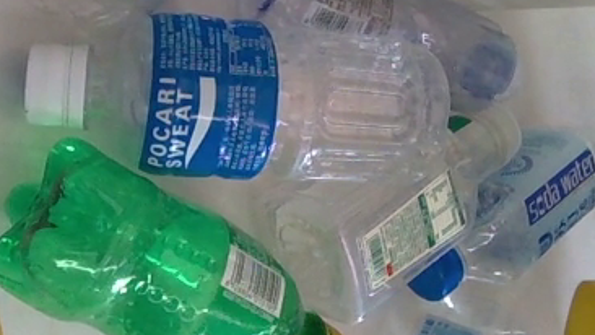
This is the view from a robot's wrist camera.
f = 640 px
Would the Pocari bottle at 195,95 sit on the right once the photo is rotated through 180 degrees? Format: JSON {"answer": "yes"}
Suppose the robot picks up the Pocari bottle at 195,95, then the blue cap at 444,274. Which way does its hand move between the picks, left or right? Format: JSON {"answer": "right"}
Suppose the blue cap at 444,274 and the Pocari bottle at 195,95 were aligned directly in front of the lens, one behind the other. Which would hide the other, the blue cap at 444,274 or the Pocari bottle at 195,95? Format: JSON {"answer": "the Pocari bottle"}
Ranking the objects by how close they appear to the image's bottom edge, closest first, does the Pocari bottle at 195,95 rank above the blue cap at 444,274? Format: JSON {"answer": "no"}
